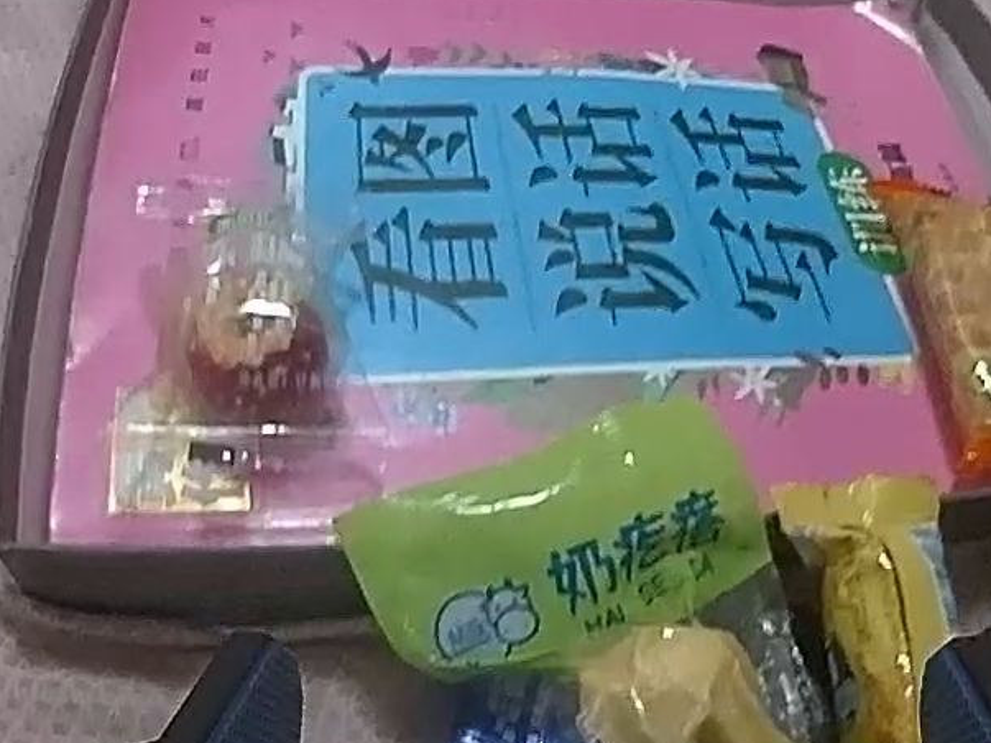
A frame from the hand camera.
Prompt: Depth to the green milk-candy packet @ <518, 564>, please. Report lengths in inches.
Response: Depth: 7.0 in.

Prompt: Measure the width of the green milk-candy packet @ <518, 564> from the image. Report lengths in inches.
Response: Around 1.5 in, I'd say.

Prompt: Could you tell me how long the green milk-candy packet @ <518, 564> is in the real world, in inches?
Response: It's 3.0 in long.

